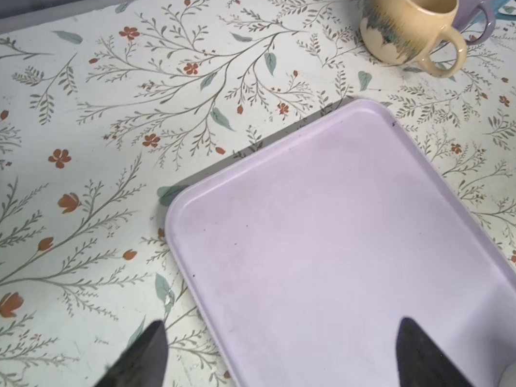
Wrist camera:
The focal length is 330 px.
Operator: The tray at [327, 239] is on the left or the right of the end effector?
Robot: right
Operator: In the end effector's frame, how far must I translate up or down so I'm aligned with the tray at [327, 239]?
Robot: down 11.6 centimeters
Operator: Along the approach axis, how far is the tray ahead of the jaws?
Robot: 17.4 centimeters
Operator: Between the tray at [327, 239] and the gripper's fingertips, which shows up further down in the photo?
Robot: the gripper's fingertips
